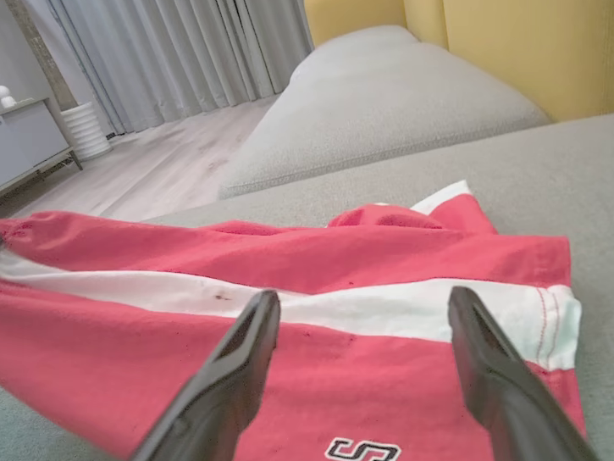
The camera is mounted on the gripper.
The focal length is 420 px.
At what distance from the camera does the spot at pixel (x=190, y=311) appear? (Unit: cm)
It's about 22.2 centimeters away.
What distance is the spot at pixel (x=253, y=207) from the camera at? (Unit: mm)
It's about 437 millimeters away.
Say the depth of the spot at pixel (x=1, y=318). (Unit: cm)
About 20.6 centimeters.
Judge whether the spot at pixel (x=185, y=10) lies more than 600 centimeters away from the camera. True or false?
False
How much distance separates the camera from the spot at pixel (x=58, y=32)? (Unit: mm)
About 3706 millimeters.
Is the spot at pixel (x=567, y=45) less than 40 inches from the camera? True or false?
True
